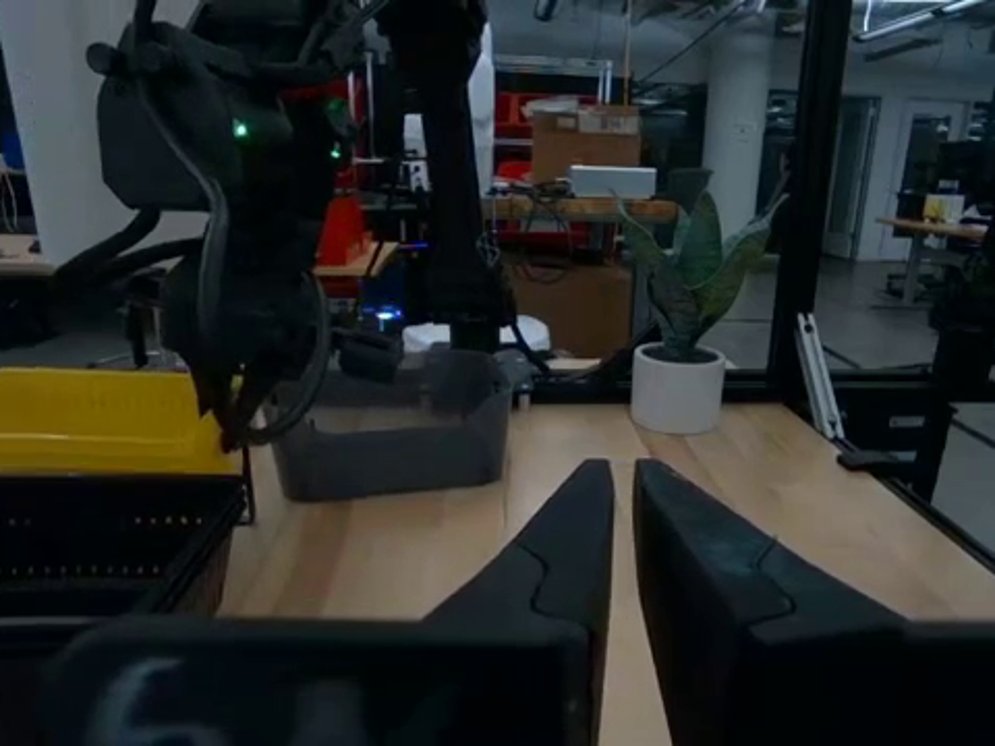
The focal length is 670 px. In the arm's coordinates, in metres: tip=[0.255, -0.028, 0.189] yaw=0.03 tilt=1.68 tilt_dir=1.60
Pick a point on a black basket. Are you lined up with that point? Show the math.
Black basket: pixel (42, 552)
Spot straight below the gripper: below the image
Offset right in the image ≈ -0.289 m
Offset up in the image ≈ 0.223 m
Image right, in the arm's axes = (cos(yaw), sin(yaw)) = (cos(0.03), sin(0.03)) = (1.000, 0.030)
Image up, in the arm's axes = (-sin(yaw), cos(yaw)) = (-0.030, 1.000)
Move = offset right * image right + offset up * image up = -0.289 * (1.000, 0.030) + 0.223 * (-0.030, 1.000) = (-0.296, 0.214) m
New position = tip + move = (0.255, -0.028) + (-0.296, 0.214) = (-0.041, 0.186) m
Distance to move = sqrt((-0.296)^2 + 0.214^2) = 0.365 m
Lined up (within 0.02 m)? 0.365 >= 0.02, so no
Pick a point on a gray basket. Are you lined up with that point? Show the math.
Gray basket: pixel (407, 436)
Spot straight below the gripper: below the image
Offset right in the image ≈ -0.135 m
Offset up in the image ≈ 0.401 m
Image right, in the arm's axes = (cos(yaw), sin(yaw)) = (cos(0.03), sin(0.03)) = (1.000, 0.030)
Image up, in the arm's axes = (-sin(yaw), cos(yaw)) = (-0.030, 1.000)
Move = offset right * image right + offset up * image up = -0.135 * (1.000, 0.030) + 0.401 * (-0.030, 1.000) = (-0.147, 0.397) m
New position = tip + move = (0.255, -0.028) + (-0.147, 0.397) = (0.108, 0.369) m
Distance to move = sqrt((-0.147)^2 + 0.397^2) = 0.423 m
Lined up (within 0.02 m)? 0.423 >= 0.02, so no
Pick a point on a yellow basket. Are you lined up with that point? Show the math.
Yellow basket: pixel (34, 442)
Spot straight below the gripper: below the image
Offset right in the image ≈ -0.284 m
Offset up in the image ≈ 0.223 m
Image right, in the arm's axes = (cos(yaw), sin(yaw)) = (cos(0.03), sin(0.03)) = (1.000, 0.030)
Image up, in the arm's axes = (-sin(yaw), cos(yaw)) = (-0.030, 1.000)
Move = offset right * image right + offset up * image up = -0.284 * (1.000, 0.030) + 0.223 * (-0.030, 1.000) = (-0.291, 0.214) m
New position = tip + move = (0.255, -0.028) + (-0.291, 0.214) = (-0.036, 0.186) m
Distance to move = sqrt((-0.291)^2 + 0.214^2) = 0.361 m
Lined up (within 0.02 m)? 0.361 >= 0.02, so no
